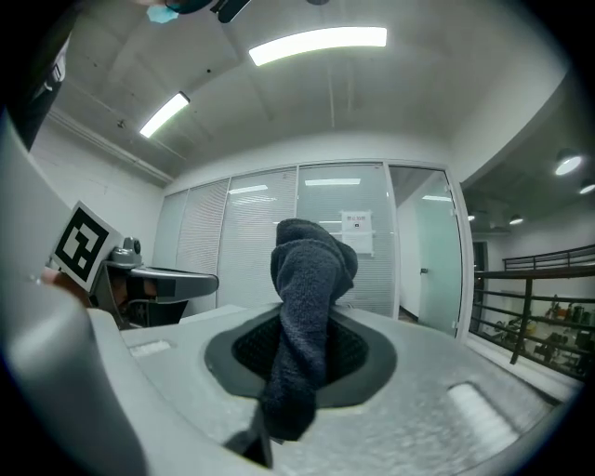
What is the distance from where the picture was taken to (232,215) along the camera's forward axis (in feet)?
6.371

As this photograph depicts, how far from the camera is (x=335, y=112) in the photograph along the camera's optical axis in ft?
6.010

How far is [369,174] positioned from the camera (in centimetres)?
154.9

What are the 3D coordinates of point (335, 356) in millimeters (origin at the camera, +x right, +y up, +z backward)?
(22, -74, -68)

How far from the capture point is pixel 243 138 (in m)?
2.245

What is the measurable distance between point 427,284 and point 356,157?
221.0 centimetres

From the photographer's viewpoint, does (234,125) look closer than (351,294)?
No

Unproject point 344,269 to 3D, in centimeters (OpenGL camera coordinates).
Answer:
(3.7, -2.8, -10.9)

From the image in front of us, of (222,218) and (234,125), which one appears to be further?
(234,125)

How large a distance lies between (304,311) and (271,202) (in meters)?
1.831

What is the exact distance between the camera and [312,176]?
1.728 m

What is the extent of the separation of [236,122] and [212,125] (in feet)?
1.917

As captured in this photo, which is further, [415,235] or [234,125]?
[234,125]

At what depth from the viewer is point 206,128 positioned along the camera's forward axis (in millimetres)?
2329

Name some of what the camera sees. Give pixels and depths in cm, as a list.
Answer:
- cloth (307, 316): 7.8 cm

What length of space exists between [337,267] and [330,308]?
0.098 feet

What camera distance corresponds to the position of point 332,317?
0.078 metres

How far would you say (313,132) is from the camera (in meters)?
1.863
